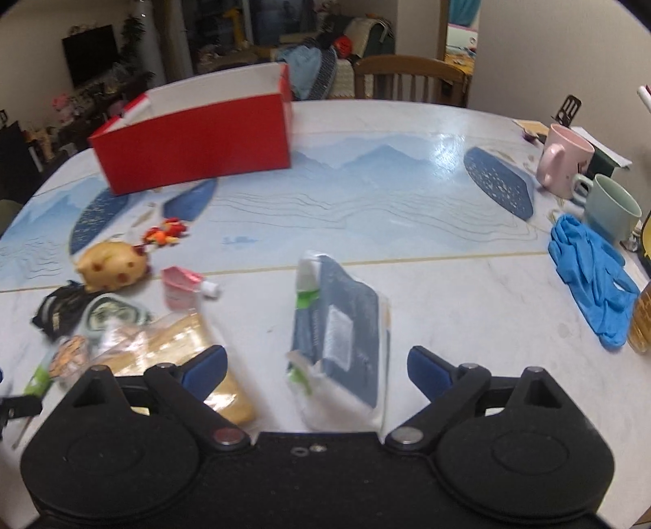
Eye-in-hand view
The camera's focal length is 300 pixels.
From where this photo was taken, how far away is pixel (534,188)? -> about 0.358 m
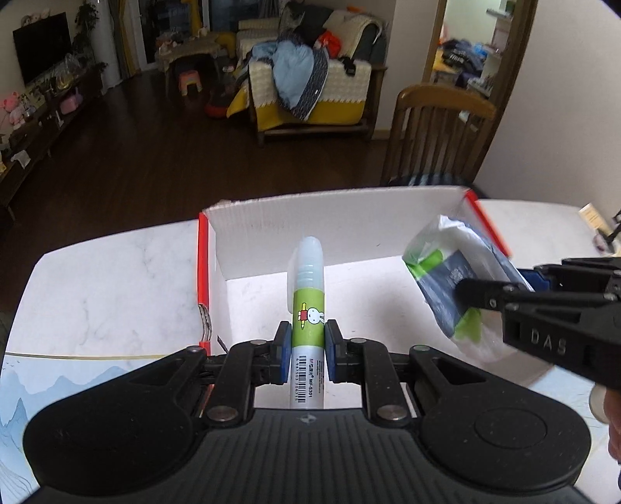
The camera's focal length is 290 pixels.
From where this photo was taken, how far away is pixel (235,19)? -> about 3.075 m
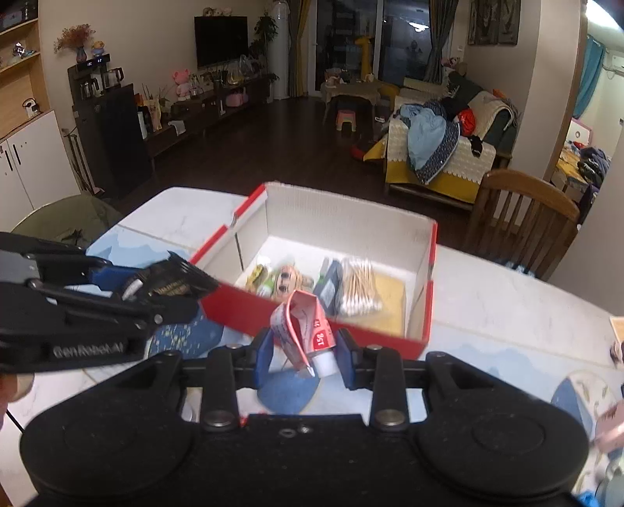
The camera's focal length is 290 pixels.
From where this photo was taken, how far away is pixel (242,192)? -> about 2.055 m
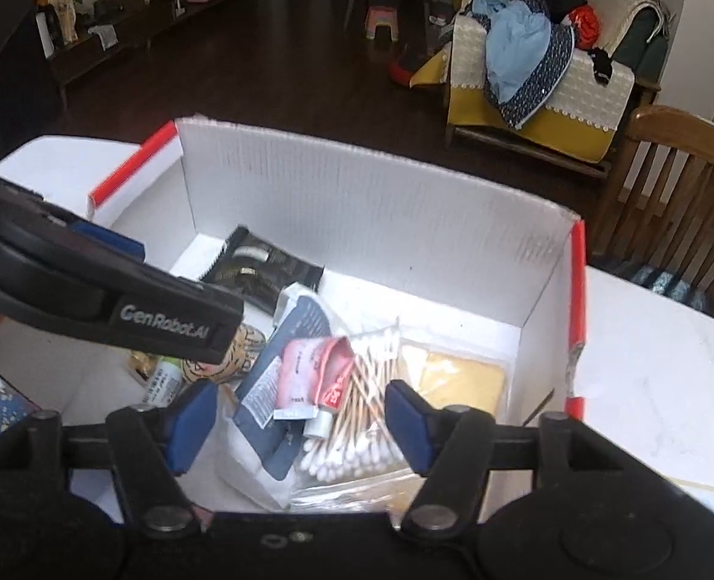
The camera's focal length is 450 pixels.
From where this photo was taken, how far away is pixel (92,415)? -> about 0.248 m
